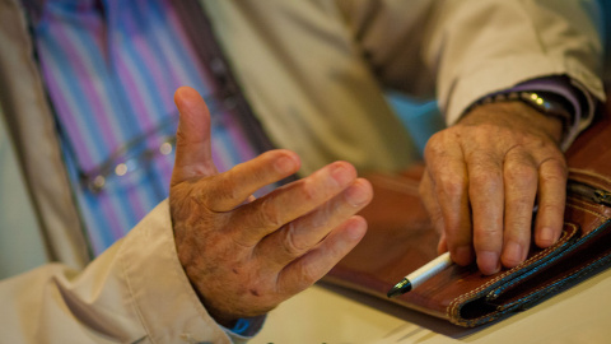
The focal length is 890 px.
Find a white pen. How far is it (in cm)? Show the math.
Location: (420, 275)
Opposite edges: (388, 296), (448, 258)
Span in the image = √((448 - 388)² + (296 - 258)²) = 71 px
True span ≈ 4.3 cm
Distance = focal length × true span / span in the image = 890 × 4.3 / 71 = 53.9 cm
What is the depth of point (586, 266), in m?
0.51
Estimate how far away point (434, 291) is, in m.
0.53
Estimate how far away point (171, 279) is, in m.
0.55
